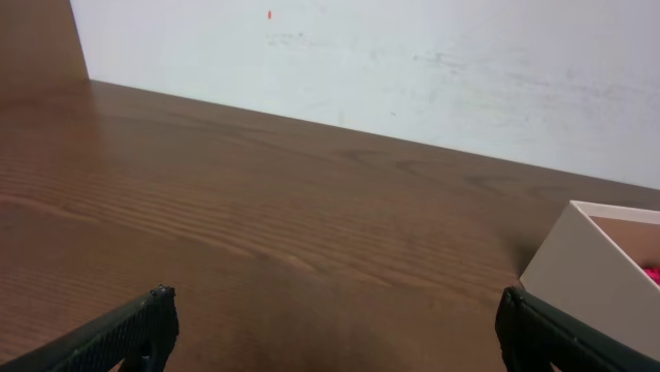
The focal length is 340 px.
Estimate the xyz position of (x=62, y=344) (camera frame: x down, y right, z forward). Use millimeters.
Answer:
(29, -50, 62)

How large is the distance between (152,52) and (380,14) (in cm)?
41.5

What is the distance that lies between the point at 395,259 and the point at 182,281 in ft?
0.674

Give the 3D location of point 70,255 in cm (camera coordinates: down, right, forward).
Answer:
(6.1, -23.2, 29.4)

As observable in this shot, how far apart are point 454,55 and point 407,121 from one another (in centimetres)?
12.8

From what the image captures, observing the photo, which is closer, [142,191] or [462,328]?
[462,328]

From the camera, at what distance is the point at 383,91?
57.3 centimetres

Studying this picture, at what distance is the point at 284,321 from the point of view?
0.270m

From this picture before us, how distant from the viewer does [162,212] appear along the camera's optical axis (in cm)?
35.9

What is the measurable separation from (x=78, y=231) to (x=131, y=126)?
24.6cm

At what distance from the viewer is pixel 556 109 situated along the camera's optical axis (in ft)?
1.773

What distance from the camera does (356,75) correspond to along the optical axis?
1.863 feet

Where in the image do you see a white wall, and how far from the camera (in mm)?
[413, 62], 540 mm

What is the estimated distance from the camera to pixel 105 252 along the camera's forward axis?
0.993 ft

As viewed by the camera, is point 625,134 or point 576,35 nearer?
point 576,35

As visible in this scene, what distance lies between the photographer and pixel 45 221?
0.324m

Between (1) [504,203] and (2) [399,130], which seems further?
(2) [399,130]

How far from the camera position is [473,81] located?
539 millimetres
